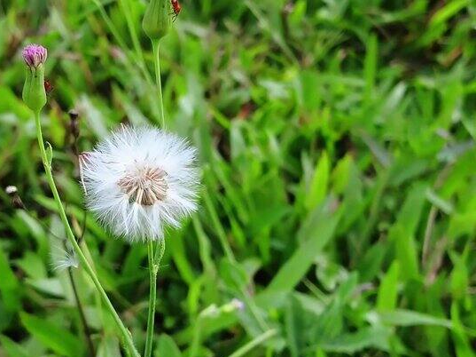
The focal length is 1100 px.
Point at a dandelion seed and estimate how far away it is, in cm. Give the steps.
Location: (141, 182)
Edge pixels: (84, 187), (198, 176)
Span in the image = √((198 − 84)² + (187 − 176)²) = 115 px
Actual span ≈ 2.1 cm
Distance from the camera = focal length × actual span / span in the image = 1100 × 2.1 / 115 = 20.1 cm
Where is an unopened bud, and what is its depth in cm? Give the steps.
Location: (35, 77)
Edge pixels: (35, 44), (35, 111)
Span in the image = 111 − 44 = 67 px
Actual span ≈ 1.2 cm
Distance from the camera = focal length × actual span / span in the image = 1100 × 1.2 / 67 = 19.7 cm
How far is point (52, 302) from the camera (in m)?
0.301
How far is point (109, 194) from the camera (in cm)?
20.3
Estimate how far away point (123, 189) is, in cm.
20.4
